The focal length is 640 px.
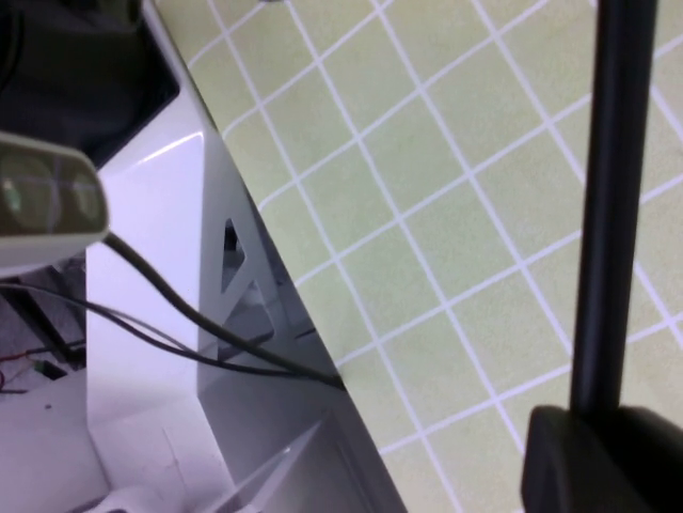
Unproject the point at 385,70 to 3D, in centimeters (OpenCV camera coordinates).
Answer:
(2.6, -9.5, 31.6)

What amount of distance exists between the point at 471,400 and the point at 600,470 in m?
0.217

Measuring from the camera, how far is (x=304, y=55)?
33.6 centimetres

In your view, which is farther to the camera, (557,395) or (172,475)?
(172,475)

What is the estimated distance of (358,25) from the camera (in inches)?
12.63

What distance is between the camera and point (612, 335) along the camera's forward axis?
0.125 m

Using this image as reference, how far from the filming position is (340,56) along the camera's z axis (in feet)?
1.071

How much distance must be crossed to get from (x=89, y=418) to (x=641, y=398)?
1.488ft

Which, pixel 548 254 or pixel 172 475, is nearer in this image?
pixel 548 254

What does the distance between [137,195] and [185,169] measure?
0.147ft

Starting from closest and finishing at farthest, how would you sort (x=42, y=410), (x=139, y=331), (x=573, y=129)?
(x=573, y=129) < (x=139, y=331) < (x=42, y=410)

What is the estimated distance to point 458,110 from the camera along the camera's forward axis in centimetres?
29.9

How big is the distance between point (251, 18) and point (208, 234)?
0.447ft

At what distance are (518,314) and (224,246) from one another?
0.224m

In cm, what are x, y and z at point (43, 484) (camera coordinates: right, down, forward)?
(-23.9, 18.2, 53.5)

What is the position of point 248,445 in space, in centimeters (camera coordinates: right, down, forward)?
(-6.8, 14.6, 52.1)

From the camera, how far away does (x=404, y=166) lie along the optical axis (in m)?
0.312

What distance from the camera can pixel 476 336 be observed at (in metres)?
0.298

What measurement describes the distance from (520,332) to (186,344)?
266 mm

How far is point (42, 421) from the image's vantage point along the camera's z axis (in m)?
0.570

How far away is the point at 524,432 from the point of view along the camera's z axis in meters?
0.289

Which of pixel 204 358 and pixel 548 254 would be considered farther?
pixel 204 358

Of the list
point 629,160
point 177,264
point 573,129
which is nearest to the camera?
point 629,160
